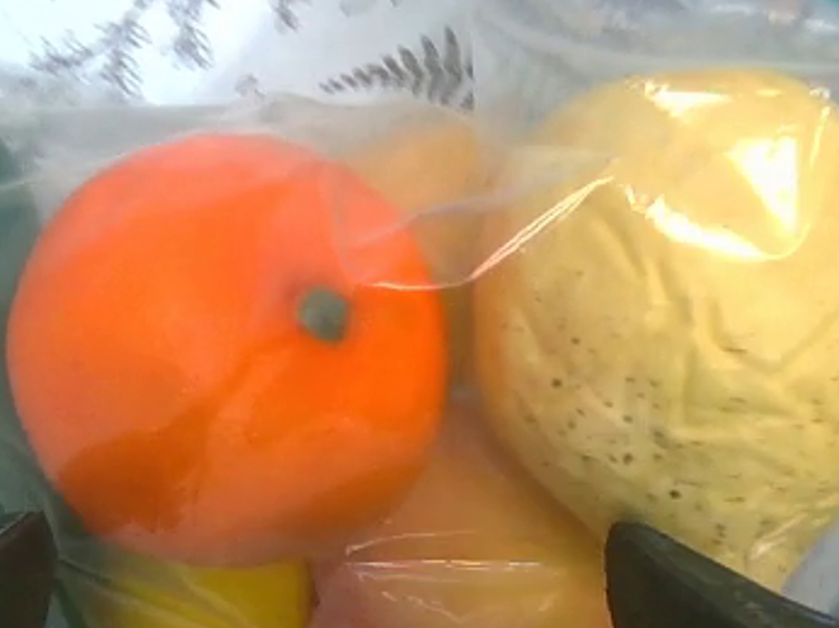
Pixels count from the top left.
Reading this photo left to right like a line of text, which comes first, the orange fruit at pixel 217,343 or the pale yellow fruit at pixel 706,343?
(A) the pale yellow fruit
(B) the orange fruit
B
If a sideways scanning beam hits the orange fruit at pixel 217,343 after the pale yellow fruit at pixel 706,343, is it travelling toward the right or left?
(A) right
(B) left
B
